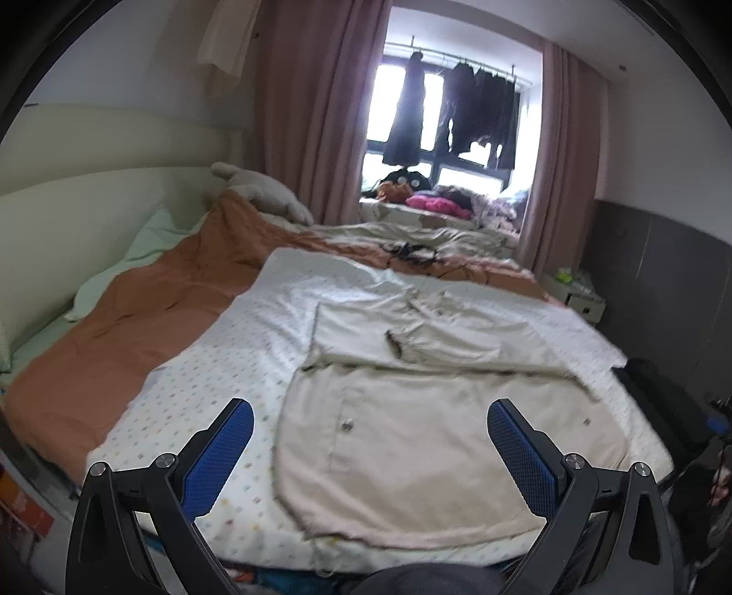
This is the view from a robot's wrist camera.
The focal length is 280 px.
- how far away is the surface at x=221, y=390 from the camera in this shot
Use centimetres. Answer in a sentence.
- The distance from the camera to the surface at x=221, y=390 is 39.2 centimeters.
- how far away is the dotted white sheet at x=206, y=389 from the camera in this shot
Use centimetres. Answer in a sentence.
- The distance from the camera to the dotted white sheet at x=206, y=389 is 38.6 centimeters.
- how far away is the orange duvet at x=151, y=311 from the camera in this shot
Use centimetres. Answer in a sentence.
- The distance from the camera to the orange duvet at x=151, y=311 is 56.8 centimeters.
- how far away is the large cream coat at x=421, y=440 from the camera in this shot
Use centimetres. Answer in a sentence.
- The distance from the camera to the large cream coat at x=421, y=440 is 36.5 centimeters.
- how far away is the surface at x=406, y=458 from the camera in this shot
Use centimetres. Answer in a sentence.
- The distance from the camera to the surface at x=406, y=458 is 33.1 centimeters.
